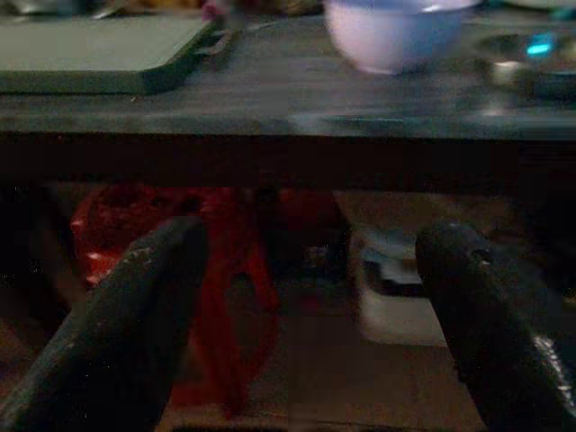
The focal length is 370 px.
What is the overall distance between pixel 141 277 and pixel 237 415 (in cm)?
83.8

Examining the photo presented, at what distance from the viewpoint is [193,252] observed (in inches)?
3.41

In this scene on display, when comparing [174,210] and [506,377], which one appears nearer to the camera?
[506,377]

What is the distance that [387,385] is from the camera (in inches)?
32.55

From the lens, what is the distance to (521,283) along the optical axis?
0.219 feet

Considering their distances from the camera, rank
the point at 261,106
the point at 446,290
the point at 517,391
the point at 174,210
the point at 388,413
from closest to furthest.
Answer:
1. the point at 517,391
2. the point at 446,290
3. the point at 261,106
4. the point at 174,210
5. the point at 388,413

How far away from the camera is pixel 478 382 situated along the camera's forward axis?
0.232 ft

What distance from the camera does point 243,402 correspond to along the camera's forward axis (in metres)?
0.81

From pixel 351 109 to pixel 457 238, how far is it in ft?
0.77

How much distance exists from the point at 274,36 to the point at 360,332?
70.7cm

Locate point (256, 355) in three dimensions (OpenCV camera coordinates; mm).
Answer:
(-83, 334, 868)

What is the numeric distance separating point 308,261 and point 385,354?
0.31 m

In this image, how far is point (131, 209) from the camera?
1.879 feet

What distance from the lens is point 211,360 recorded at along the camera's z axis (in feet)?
2.23

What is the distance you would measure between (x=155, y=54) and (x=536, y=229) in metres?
0.86

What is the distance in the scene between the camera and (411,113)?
293mm

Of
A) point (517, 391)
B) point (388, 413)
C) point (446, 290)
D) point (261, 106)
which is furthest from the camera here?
point (388, 413)

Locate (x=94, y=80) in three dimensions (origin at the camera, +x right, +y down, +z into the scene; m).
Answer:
(-0.180, -0.123, 0.334)

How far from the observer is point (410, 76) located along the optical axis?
0.35 metres

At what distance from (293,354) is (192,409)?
25.5 cm

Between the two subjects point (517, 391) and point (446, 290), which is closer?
point (517, 391)

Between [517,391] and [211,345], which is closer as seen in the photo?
[517,391]

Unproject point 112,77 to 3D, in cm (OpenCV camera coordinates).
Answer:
(-16.1, -12.4, 33.0)
